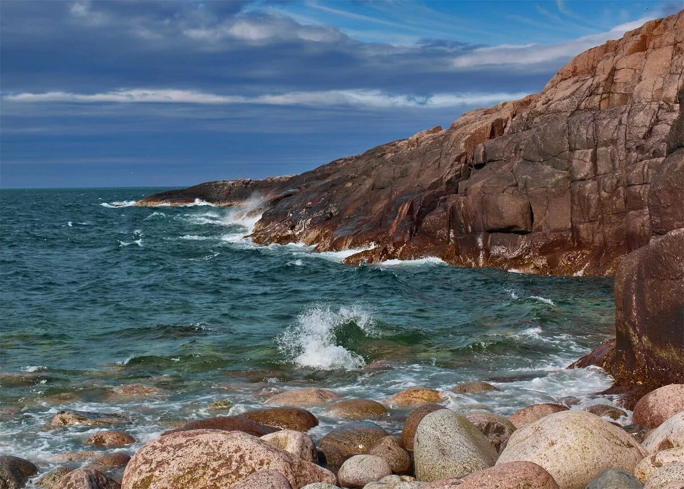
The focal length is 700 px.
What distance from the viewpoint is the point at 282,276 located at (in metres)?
31.1

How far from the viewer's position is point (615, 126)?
28438 millimetres

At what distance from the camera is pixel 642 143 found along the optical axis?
2705cm

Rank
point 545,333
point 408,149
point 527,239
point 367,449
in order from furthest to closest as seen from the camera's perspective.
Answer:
point 408,149 > point 527,239 > point 545,333 > point 367,449

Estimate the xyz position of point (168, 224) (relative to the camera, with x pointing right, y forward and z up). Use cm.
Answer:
(-1604, 6425, 182)

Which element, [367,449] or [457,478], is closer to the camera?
[457,478]

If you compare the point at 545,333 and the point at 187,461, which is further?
the point at 545,333

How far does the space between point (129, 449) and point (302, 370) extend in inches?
234

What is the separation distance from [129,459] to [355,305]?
43.2ft

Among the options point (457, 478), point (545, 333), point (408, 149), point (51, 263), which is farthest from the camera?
point (408, 149)

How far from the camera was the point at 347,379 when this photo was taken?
603 inches

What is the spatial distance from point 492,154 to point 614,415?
933 inches

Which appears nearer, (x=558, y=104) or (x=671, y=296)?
(x=671, y=296)

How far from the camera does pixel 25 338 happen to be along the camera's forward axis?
63.7 ft

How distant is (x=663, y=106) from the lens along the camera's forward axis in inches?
1119

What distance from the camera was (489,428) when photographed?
10.1 meters

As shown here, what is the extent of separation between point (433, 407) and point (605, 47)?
31.3 m

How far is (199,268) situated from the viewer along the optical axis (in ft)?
114

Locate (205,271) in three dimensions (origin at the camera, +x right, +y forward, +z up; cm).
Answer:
(-663, 3375, -131)

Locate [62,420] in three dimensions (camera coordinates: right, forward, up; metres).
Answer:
(-4.84, 12.05, -3.05)

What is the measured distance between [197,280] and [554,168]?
1621 cm

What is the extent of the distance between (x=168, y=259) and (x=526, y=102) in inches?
884

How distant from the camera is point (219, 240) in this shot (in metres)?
48.7
